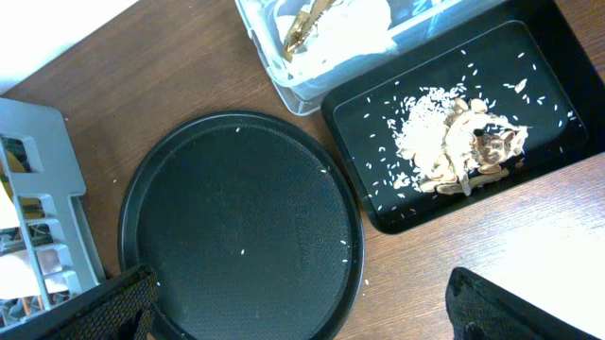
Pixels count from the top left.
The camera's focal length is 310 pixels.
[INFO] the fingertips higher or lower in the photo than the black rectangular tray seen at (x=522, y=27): Lower
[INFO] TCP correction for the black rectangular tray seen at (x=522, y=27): Right 26.3 cm; up 7.4 cm
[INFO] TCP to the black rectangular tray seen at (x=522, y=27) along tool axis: 33.0 cm
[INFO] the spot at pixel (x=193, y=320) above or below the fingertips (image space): Below
